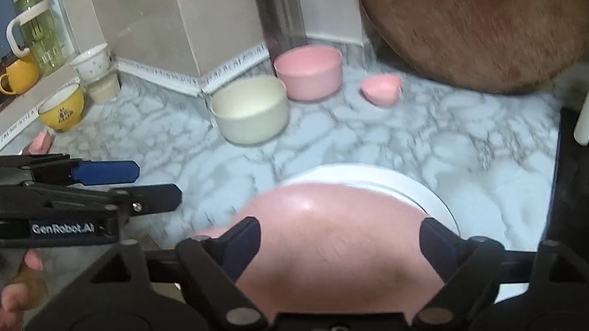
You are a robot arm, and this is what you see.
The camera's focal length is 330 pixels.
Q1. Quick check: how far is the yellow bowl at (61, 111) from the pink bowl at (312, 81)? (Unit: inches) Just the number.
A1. 22.6

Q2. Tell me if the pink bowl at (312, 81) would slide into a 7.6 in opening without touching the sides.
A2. Yes.

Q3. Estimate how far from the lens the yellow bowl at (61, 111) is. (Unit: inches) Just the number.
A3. 20.6

